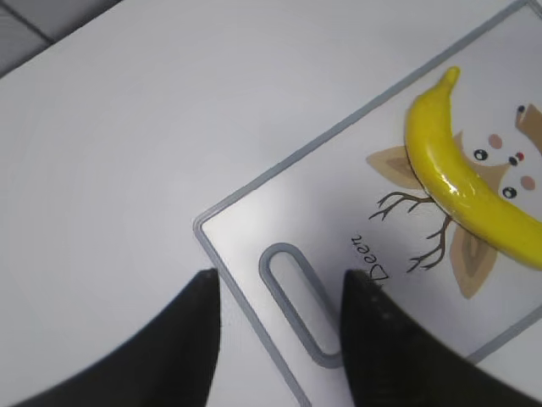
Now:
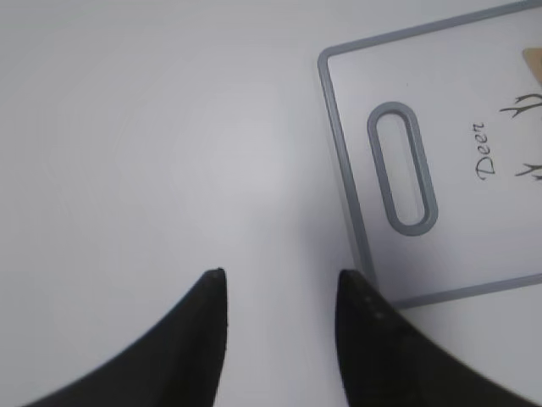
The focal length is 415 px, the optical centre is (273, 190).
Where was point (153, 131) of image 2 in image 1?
[58, 351]
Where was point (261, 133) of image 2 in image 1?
hidden
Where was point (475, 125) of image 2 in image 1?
[354, 239]
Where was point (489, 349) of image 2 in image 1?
out of view
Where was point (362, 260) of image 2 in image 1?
[302, 406]
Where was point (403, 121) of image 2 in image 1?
[291, 255]
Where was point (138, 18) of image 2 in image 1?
[11, 248]
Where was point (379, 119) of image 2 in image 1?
[270, 260]
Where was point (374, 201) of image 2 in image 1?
[292, 342]
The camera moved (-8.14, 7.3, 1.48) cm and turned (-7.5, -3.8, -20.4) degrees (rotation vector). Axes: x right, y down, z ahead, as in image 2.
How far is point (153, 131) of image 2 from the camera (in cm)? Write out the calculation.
In image 1: (58, 351)
Lens distortion: small
With the camera's turn undone = (58, 351) rotated by (7.5, 3.8, 20.4) degrees = (67, 214)
Parallax in x = 67 − 153 = -86 px
Pixels from centre = 67 − 273 = -206 px
Depth = (focal length × move right − pixels from centre × move ahead) / parallax = (415 × (-8.14) − (-206) × 1.48) / (-86) = (-3378.1 − (-304.88)) / (-86) = -3073.22 / (-86) = 35.7 cm
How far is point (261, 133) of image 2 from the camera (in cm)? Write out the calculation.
In image 1: hidden, so can't triangulate
Depth ≈ 35.5 cm
